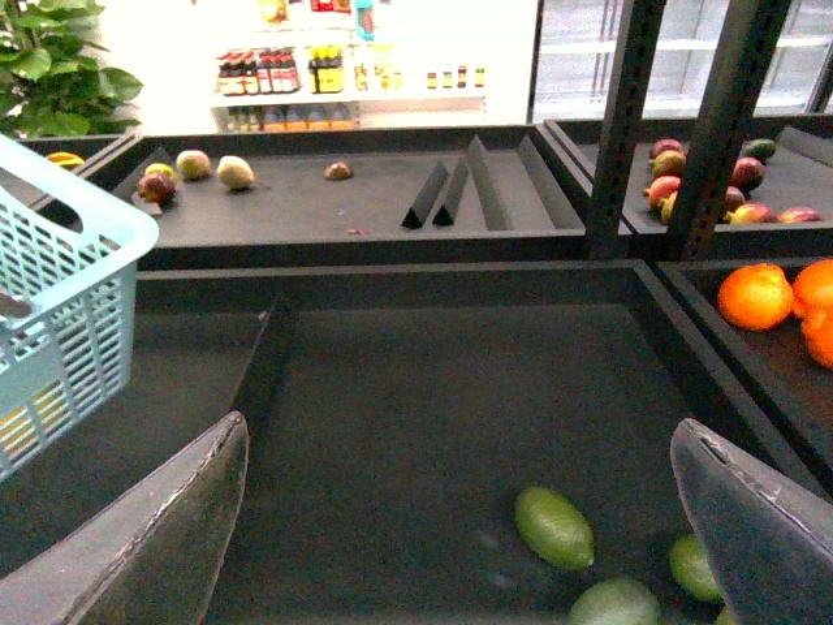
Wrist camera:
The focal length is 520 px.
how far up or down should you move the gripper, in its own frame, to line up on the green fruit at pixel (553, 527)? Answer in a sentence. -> The gripper's vertical error to the green fruit at pixel (553, 527), expressed in its own frame, is 33.6 centimetres down.
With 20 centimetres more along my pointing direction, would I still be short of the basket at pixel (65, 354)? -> Yes.
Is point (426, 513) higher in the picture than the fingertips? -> No.
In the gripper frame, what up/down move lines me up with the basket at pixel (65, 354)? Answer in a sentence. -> The TCP, moving up or down in the end effector's frame to center on the basket at pixel (65, 354), needs to go 15.4 centimetres down.
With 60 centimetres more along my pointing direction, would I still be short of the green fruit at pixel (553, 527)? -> No.
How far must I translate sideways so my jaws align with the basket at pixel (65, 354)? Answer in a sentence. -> The sideways correction needed to align the end effector with the basket at pixel (65, 354) is 28.2 centimetres to the left.
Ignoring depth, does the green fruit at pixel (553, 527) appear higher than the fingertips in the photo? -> No.
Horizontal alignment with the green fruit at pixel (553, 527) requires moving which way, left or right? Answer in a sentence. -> From the hand's current position, the green fruit at pixel (553, 527) is to the right.
